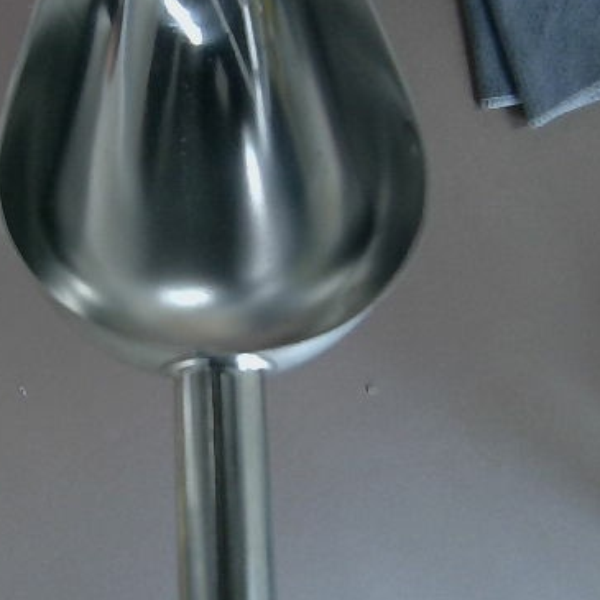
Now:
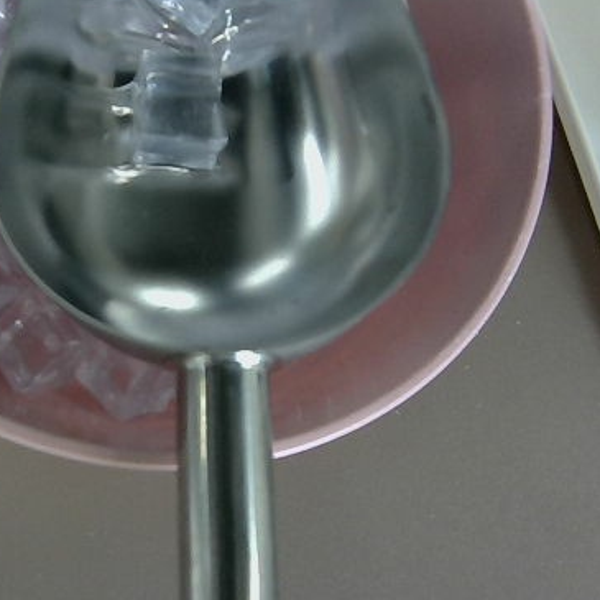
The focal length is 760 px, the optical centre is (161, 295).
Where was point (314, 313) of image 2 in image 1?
moved
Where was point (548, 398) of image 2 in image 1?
out of view
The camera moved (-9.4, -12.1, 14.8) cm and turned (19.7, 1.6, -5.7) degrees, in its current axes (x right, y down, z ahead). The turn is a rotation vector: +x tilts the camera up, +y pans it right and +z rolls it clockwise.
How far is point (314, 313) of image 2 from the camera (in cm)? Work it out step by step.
In image 1: it moved, so can't triangulate
Estimated depth ~ 14.7 cm
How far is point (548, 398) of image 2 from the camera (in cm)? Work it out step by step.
In image 1: out of view, so can't triangulate
Estimated depth ~ 29.2 cm
